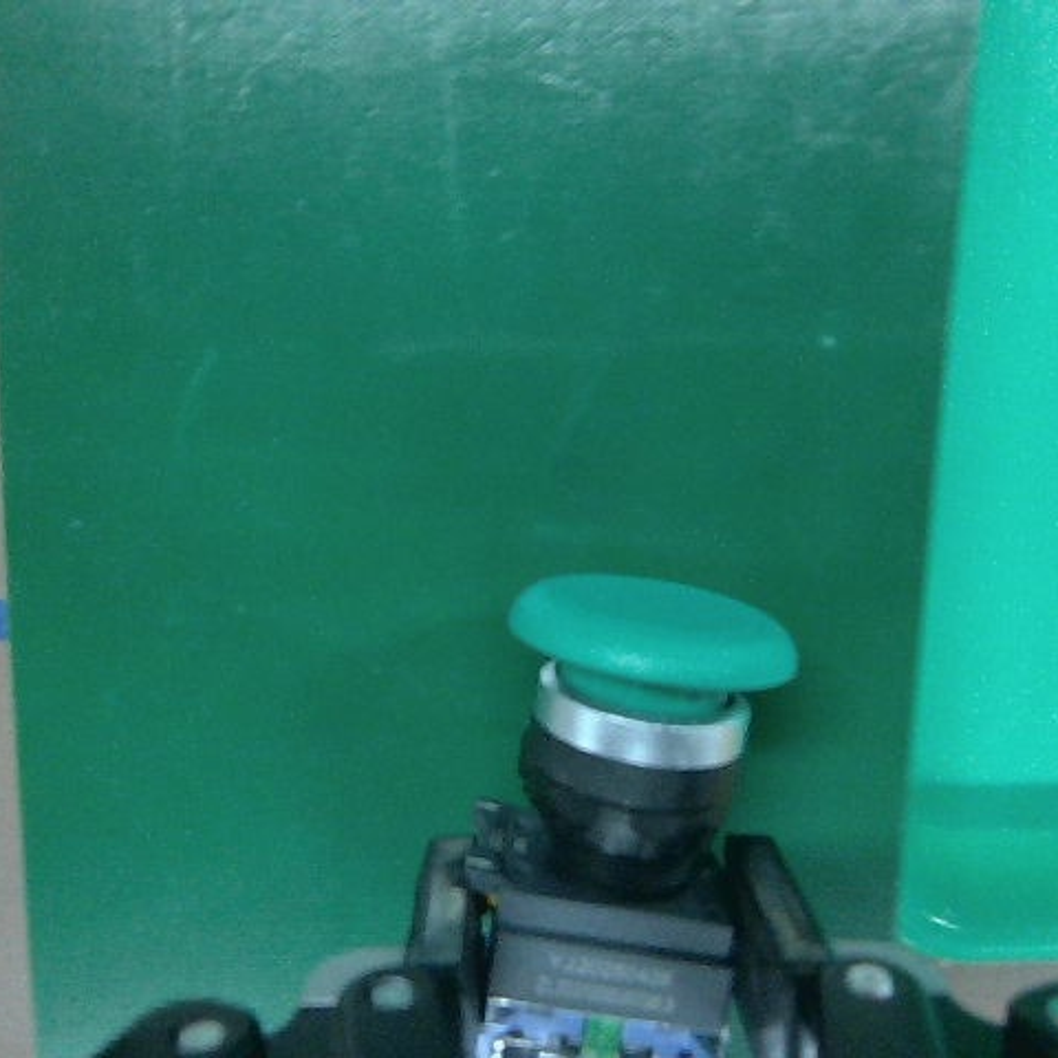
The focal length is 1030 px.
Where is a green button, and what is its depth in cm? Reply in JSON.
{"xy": [653, 635], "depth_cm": 14.1}
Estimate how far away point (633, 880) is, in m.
0.139
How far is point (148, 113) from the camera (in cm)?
15.3
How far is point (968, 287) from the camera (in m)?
0.223
